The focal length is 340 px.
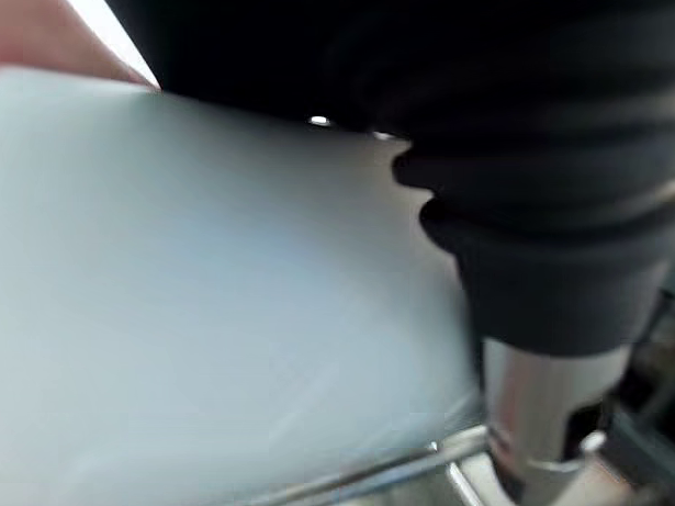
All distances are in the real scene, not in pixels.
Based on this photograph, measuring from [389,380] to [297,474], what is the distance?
0.03 metres

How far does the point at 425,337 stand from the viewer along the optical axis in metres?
0.07

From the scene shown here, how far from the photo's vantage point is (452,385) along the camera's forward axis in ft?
0.23

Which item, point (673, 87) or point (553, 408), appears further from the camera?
point (553, 408)

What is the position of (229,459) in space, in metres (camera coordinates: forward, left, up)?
(0.059, 0.019, -0.036)

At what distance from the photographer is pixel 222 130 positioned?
2.61 inches

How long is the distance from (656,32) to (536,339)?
46 mm

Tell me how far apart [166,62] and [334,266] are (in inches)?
2.35

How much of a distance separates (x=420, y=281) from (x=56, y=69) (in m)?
0.08

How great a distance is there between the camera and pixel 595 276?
51 mm

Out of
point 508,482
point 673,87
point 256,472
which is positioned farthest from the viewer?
point 508,482

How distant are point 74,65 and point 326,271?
0.07 m

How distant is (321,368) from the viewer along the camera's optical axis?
0.06m

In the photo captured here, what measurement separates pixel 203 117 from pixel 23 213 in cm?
3.2

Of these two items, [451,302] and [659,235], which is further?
[451,302]

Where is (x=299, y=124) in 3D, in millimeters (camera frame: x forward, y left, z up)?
(76, 8, 27)

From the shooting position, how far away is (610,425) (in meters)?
0.07

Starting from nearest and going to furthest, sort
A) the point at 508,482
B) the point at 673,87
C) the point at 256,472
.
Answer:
the point at 673,87 < the point at 256,472 < the point at 508,482

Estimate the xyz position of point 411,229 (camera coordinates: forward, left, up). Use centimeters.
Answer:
(6.9, -1.5, 0.5)

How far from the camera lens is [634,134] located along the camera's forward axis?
43mm

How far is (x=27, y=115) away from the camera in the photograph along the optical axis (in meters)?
0.06

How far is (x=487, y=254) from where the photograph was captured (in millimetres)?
56

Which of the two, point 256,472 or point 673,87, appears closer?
point 673,87
